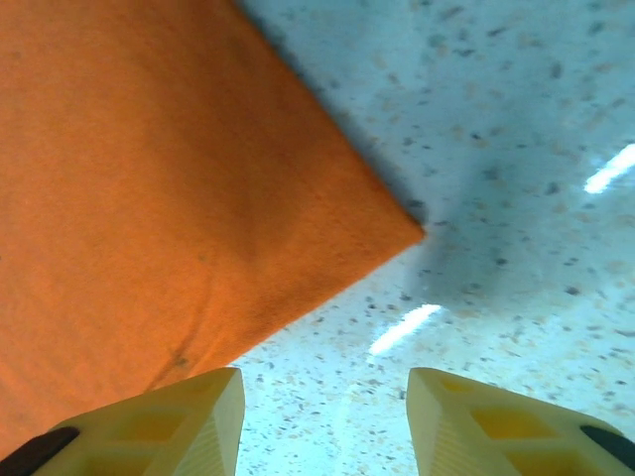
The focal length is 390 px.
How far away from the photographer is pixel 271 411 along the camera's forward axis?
0.150 metres

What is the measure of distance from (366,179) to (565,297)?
5.3 cm

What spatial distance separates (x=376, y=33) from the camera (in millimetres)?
75

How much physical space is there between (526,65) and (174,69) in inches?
2.97

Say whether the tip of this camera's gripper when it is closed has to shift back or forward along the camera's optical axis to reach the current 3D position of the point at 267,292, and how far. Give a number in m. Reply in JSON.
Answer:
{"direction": "forward", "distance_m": 0.024}

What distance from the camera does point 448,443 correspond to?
6.6 centimetres

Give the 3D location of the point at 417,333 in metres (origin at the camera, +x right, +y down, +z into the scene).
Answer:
(0.027, 0.025, 0.108)

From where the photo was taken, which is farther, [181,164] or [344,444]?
[344,444]

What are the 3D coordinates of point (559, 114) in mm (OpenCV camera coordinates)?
(45, -24, 71)

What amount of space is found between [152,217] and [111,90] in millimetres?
37

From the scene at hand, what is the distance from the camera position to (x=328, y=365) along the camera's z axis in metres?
0.126

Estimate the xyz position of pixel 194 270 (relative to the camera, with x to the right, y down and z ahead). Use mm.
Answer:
(-39, 9, 123)

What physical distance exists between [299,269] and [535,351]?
0.065 metres

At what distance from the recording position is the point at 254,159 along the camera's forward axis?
0.096m

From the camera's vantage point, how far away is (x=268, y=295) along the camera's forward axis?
0.387 ft

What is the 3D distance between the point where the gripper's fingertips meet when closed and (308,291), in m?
0.028

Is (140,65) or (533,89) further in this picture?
(140,65)

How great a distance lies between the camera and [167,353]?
0.151 m

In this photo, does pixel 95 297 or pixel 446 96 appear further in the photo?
pixel 95 297

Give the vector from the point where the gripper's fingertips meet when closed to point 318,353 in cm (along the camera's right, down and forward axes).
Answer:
(-0.1, 0.1, 3.2)

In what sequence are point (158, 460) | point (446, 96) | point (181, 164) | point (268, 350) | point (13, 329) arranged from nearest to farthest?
point (158, 460) → point (446, 96) → point (181, 164) → point (268, 350) → point (13, 329)

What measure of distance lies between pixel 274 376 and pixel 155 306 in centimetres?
4.9

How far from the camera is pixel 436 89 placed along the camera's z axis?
7.6cm

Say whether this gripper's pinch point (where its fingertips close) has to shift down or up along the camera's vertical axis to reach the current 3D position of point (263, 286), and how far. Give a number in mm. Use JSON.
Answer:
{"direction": "up", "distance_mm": 21}

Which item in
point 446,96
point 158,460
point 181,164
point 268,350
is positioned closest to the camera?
point 158,460

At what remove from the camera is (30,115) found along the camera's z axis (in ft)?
0.367

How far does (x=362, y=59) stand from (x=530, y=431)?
7.6 centimetres
